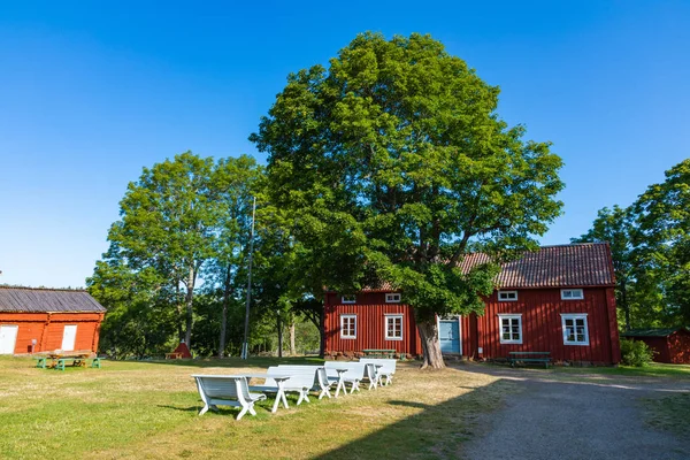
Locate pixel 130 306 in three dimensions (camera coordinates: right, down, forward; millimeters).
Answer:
(-15508, 5530, 32500)

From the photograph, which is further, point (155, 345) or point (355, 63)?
point (155, 345)

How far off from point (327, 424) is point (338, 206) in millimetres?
10296

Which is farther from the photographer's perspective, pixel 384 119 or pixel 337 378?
pixel 384 119

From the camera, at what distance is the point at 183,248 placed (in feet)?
108

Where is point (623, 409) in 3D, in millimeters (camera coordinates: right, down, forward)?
(5807, 3748, 9359)

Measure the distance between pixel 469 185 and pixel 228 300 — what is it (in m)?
25.1

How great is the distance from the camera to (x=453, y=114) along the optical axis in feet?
53.7

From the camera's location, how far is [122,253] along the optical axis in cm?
3284

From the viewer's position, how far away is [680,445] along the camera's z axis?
639 centimetres

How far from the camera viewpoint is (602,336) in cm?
2167

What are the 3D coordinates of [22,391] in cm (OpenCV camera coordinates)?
(-742, 372, 1034)

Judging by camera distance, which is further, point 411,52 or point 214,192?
point 214,192

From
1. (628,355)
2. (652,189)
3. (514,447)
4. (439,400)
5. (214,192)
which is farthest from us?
(214,192)

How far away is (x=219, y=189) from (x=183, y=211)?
342 centimetres

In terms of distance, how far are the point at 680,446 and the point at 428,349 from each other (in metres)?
11.9

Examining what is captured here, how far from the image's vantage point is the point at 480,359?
78.9 feet

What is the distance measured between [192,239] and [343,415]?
26.9 metres

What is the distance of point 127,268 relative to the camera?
32.3 m

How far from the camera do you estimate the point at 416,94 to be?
1645 cm

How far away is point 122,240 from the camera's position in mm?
31828

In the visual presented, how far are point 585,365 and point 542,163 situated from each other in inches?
441

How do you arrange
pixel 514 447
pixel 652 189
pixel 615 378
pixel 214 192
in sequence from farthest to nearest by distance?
pixel 214 192, pixel 652 189, pixel 615 378, pixel 514 447
